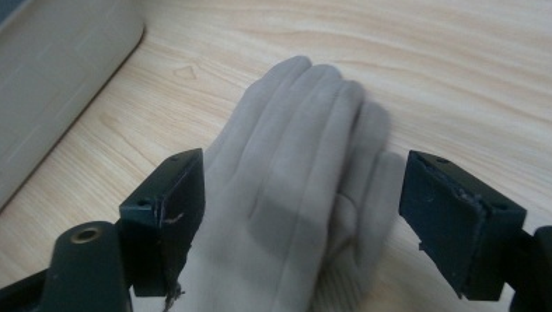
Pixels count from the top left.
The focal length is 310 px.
Looking at this photo, what's the depth of the beige glove @ (x=292, y=199) in millimeters? No need to be exact. Not visible? Then just say 'null'. Answer: 147 millimetres
